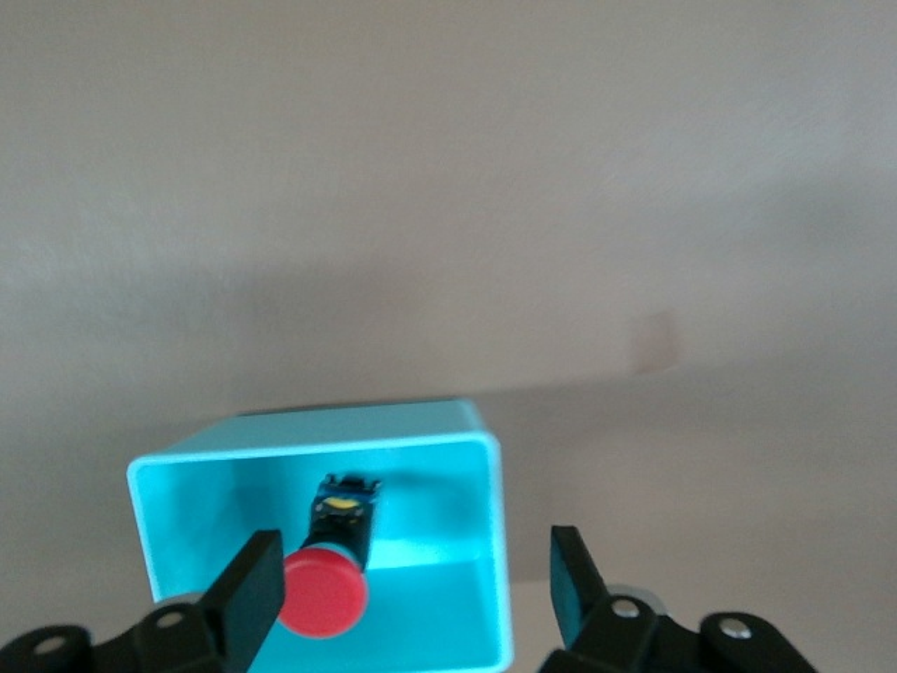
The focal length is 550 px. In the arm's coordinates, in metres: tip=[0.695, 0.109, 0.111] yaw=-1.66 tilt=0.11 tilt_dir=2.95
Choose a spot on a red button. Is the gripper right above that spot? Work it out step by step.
Red button: pixel (325, 602)
Spot straight below the gripper: (435, 416)
Error right in the image ≈ -0.042 m
Error up in the image ≈ -0.050 m
Image right, in the arm's axes = (cos(yaw), sin(yaw)) = (cos(-1.66), sin(-1.66)) = (-0.089, -0.996)
Image up, in the arm's axes = (-sin(yaw), cos(yaw)) = (0.996, -0.089)
Move = error right × image right + error up × image up = -0.042 × (-0.089, -0.996) + (-0.050) × (0.996, -0.089) = (-0.046, 0.046) m
Goal = tip + move = (0.695, 0.109) + (-0.046, 0.046) = (0.649, 0.155) m
Length of the move = √((-0.046)² + 0.046²) = 0.065 m
Lined up (within 0.02 m)? 0.065 ≥ 0.02, so no
